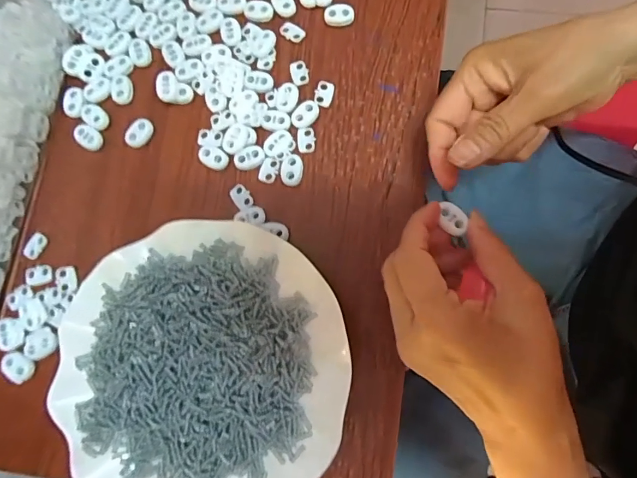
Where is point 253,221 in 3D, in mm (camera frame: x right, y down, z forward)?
(-43, -12, 307)

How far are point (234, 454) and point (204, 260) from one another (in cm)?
12.4

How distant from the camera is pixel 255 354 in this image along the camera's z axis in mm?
281

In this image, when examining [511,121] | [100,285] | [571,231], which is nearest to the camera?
[511,121]

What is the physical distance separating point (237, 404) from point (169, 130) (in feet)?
0.67

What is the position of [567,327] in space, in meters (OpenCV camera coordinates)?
(0.231, 0.082, 0.361)

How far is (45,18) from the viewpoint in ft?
1.12

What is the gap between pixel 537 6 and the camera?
2.770 feet

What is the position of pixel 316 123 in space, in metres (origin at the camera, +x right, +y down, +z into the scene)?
(0.001, -0.085, 0.316)

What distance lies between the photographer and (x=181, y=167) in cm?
33.4

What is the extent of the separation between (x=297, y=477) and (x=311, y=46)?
0.977ft

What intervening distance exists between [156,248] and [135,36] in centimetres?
17.5

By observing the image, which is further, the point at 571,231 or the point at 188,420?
the point at 571,231

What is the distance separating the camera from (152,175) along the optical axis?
335 millimetres

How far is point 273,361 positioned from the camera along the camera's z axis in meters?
0.28

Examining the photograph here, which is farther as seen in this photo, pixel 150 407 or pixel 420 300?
pixel 150 407

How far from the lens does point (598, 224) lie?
37.1 centimetres

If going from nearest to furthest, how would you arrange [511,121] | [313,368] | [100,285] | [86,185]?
1. [511,121]
2. [313,368]
3. [100,285]
4. [86,185]

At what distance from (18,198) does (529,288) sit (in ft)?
1.16

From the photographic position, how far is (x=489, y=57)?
235mm

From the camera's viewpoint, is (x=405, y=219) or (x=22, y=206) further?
(x=22, y=206)

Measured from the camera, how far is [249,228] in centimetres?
28.9

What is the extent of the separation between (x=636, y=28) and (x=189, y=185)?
30.2 cm
